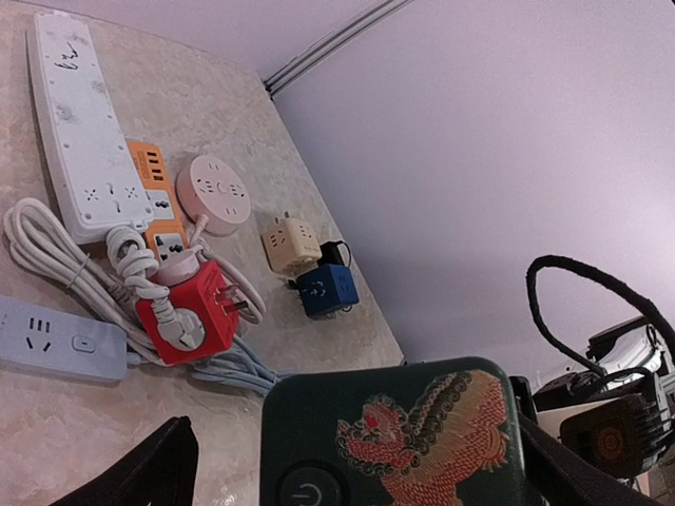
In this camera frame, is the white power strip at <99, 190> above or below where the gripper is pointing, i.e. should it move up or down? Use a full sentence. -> To be aimed dead at the white power strip at <99, 190>, I should move in my camera view up.
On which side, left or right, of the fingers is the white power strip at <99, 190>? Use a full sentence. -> The lateral correction needed for the white power strip at <99, 190> is to the left.
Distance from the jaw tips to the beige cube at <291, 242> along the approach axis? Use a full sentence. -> The fingertips would come level with the beige cube at <291, 242> after a forward move of 14.9 inches.
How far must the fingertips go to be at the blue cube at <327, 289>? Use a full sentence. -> From the end effector fingertips to the blue cube at <327, 289> it is 16.4 inches.
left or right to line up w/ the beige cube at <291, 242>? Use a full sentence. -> The side of the gripper that the beige cube at <291, 242> is on is the left.
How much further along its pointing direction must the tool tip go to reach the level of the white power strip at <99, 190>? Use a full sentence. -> The along-axis distance from the fingertips to the white power strip at <99, 190> works out to 7.6 inches.
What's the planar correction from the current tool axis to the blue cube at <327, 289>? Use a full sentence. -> To line the gripper up with the blue cube at <327, 289> in its own frame, it should move 0.6 inches left and 7.1 inches down.
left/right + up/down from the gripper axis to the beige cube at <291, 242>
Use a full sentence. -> The sideways and vertical offset from the gripper's axis to the beige cube at <291, 242> is 2.4 inches left and 4.5 inches down.
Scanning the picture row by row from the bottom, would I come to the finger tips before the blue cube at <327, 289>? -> Yes.
